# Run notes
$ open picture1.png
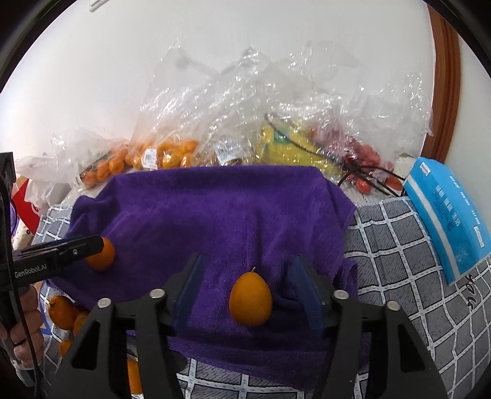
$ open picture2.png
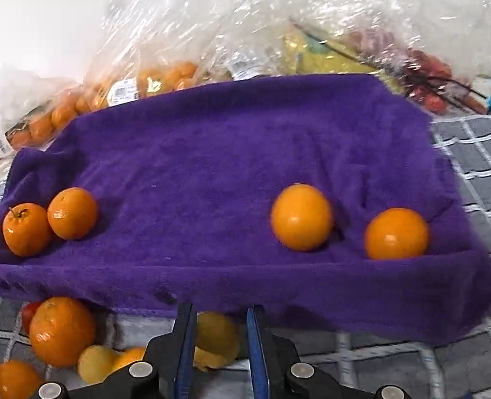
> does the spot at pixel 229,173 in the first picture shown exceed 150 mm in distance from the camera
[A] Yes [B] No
A
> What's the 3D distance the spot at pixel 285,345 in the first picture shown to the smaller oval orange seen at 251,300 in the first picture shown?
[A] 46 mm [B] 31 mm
A
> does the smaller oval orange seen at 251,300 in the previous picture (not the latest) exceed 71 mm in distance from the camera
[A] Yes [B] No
A
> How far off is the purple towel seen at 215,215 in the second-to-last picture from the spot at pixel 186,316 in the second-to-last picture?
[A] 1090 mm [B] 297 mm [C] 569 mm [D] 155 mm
D
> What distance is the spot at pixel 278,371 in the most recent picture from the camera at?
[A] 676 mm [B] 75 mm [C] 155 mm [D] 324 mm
B
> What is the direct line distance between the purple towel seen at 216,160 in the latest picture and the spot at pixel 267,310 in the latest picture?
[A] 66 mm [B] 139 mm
B
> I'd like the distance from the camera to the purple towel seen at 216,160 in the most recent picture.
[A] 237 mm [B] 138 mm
A
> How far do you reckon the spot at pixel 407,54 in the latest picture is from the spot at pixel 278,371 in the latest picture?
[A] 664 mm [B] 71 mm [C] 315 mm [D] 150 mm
C
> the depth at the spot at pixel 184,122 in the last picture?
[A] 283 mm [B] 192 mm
A
